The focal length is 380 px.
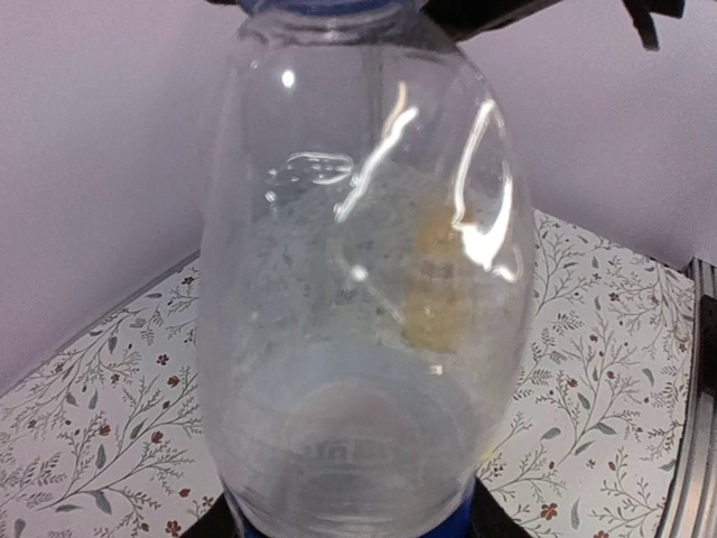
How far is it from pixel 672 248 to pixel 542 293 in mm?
340

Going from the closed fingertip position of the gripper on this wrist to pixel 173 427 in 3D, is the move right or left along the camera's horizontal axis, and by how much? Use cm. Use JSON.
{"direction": "left", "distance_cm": 19.7}

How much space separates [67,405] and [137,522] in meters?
0.194

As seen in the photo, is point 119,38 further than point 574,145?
No

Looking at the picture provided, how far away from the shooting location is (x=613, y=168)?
550 millimetres

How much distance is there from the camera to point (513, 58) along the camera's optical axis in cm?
57.1

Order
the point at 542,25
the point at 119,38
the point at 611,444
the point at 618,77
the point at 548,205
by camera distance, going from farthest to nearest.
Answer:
the point at 548,205
the point at 542,25
the point at 618,77
the point at 119,38
the point at 611,444

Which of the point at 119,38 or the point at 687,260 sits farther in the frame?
the point at 687,260

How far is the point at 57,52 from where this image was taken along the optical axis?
0.314 m

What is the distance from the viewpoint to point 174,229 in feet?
1.840

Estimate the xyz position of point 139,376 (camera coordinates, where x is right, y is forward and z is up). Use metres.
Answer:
(-0.266, 0.407, -0.138)

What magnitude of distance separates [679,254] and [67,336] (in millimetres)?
1048

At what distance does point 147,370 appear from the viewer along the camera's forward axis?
414 millimetres

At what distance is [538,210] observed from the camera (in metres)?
0.700

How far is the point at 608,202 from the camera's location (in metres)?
0.586

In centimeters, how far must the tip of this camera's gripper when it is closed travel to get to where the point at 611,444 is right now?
36.8

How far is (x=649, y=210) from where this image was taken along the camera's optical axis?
53.7 centimetres

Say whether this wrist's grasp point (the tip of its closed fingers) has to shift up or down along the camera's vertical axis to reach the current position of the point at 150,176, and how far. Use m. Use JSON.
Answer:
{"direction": "up", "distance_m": 0.179}

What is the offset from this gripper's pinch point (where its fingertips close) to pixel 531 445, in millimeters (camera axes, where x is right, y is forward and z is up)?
(176, 231, -129)

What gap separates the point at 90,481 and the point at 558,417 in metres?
0.508

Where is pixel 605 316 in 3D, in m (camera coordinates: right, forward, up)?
(0.340, 0.439, -0.071)

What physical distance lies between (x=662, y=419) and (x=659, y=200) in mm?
397

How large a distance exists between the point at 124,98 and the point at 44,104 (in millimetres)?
113

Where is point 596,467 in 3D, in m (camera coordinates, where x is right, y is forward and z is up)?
(0.242, 0.292, -0.204)

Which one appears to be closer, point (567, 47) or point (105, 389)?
point (105, 389)

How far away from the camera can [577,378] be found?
14.77 inches

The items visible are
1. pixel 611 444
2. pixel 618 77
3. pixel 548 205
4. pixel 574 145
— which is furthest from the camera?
pixel 548 205
